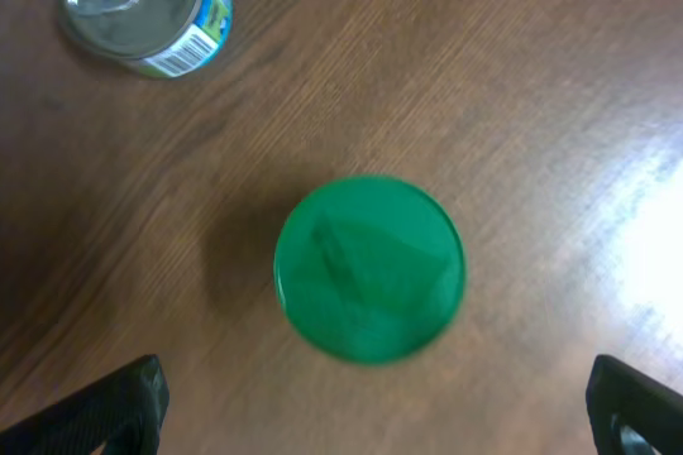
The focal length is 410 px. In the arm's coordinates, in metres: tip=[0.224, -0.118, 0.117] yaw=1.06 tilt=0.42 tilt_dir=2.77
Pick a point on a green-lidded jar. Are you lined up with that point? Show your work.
Green-lidded jar: pixel (369, 252)
Spot straight below the gripper: (386, 327)
Error right in the picture ≈ -0.006 m
Error up in the picture ≈ 0.025 m
Picture right, in the arm's axes = (cos(yaw), sin(yaw)) = (cos(1.06), sin(1.06)) = (0.489, 0.872)
Picture up, in the arm's axes = (-sin(yaw), cos(yaw)) = (-0.872, 0.489)
Move = error right × picture right + error up × picture up = -0.006 × (0.489, 0.872) + 0.025 × (-0.872, 0.489) = (-0.025, 0.007) m
Goal = tip + move = (0.224, -0.118) + (-0.025, 0.007) = (0.199, -0.111) m
Distance to move = √((-0.025)² + 0.007²) = 0.026 m
Lined up (within 0.02 m)? 0.026 ≥ 0.02, so no
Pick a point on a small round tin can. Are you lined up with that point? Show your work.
Small round tin can: pixel (161, 36)
Spot straight below the gripper: (386, 327)
Error right in the picture ≈ -0.112 m
Error up in the picture ≈ 0.125 m
Picture right, in the arm's axes = (cos(yaw), sin(yaw)) = (cos(1.06), sin(1.06)) = (0.489, 0.872)
Picture up, in the arm's axes = (-sin(yaw), cos(yaw)) = (-0.872, 0.489)
Move = error right × picture right + error up × picture up = -0.112 × (0.489, 0.872) + 0.125 × (-0.872, 0.489) = (-0.164, -0.037) m
Goal = tip + move = (0.224, -0.118) + (-0.164, -0.037) = (0.060, -0.155) m
Distance to move = √((-0.164)² + (-0.037)²) = 0.168 m
Lined up (within 0.02 m)? 0.168 ≥ 0.02, so no
